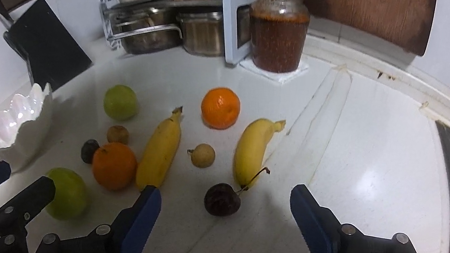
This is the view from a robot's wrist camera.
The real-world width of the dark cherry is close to 2.7 cm.
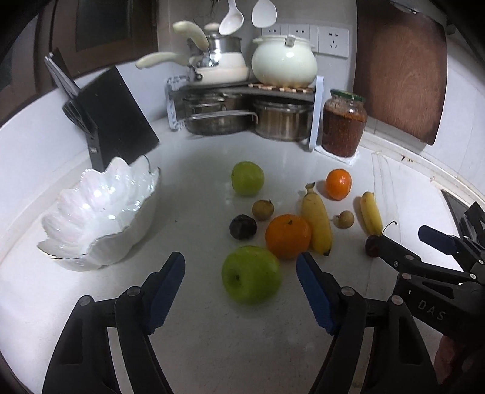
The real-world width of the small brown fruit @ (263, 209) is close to 2.7 cm.
